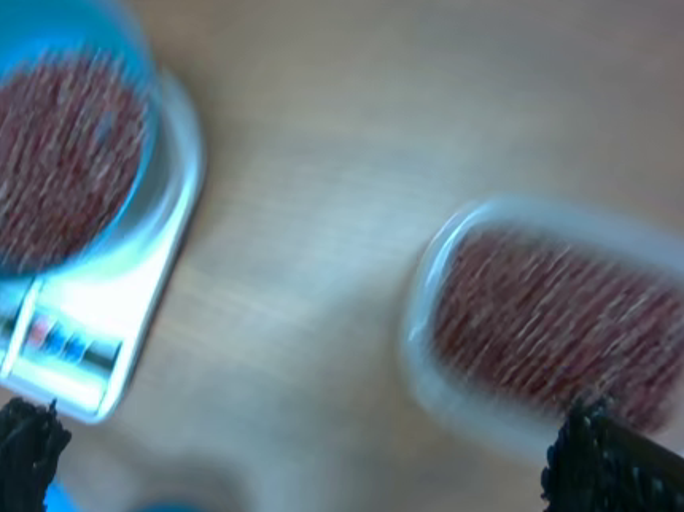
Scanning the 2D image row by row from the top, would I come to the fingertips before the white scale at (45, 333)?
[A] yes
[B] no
B
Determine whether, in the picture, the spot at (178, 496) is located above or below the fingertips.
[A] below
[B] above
A
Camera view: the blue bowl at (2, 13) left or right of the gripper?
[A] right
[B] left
B
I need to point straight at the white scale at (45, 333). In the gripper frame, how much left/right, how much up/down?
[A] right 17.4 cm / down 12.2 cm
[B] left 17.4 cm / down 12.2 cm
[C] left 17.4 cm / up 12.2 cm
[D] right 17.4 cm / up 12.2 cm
B
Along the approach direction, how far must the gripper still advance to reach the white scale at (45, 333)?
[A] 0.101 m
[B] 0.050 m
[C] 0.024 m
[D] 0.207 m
D
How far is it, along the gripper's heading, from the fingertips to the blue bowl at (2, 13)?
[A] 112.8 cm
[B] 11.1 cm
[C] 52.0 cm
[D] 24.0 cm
D
